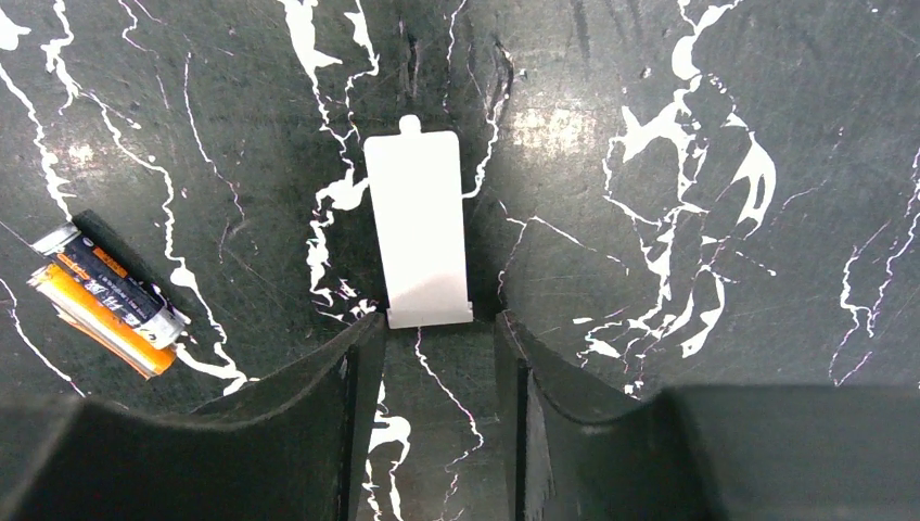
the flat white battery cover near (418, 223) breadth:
24 millimetres
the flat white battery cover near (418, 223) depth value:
130 millimetres
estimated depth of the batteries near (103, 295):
129 millimetres
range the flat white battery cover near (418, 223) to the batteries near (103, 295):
90 millimetres
